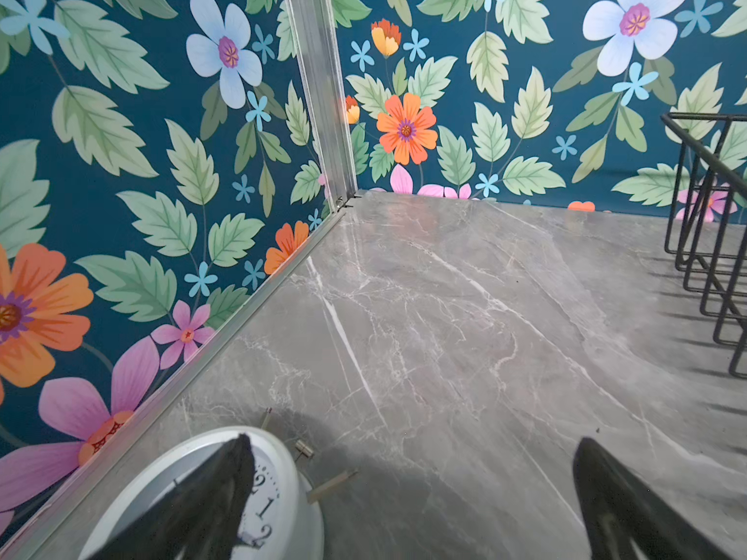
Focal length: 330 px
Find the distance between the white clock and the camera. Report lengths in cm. 12.8 cm
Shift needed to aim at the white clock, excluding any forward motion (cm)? 4.9 cm left and 5.3 cm down
